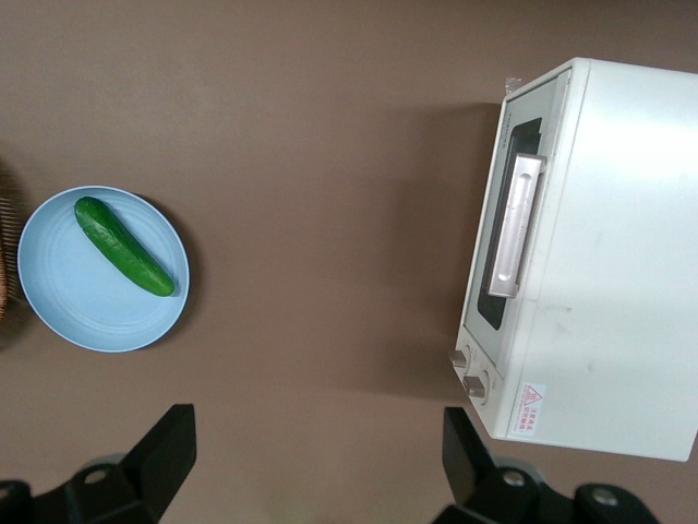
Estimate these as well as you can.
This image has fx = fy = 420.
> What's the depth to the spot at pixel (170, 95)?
~54.1cm
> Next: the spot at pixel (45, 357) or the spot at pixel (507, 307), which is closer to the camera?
The spot at pixel (507, 307)
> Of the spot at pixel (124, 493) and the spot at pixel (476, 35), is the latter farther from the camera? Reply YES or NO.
YES
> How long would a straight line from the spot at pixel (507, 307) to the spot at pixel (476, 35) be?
~35.4cm
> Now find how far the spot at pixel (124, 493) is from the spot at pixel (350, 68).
~54.3cm
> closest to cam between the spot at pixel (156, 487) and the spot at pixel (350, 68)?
The spot at pixel (156, 487)
